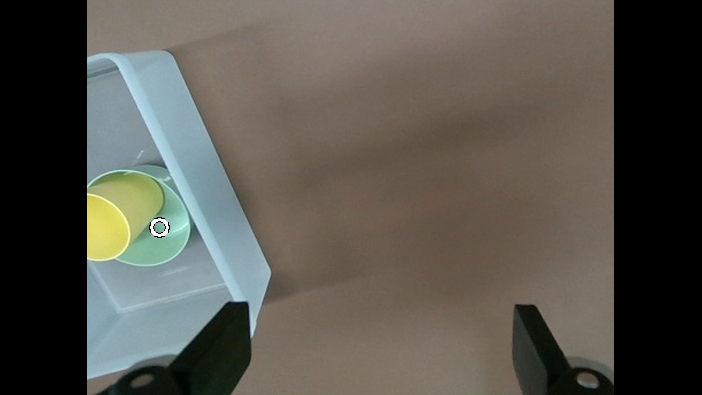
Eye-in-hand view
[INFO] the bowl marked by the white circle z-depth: 19.1 in
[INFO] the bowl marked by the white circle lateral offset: left by 10.5 in
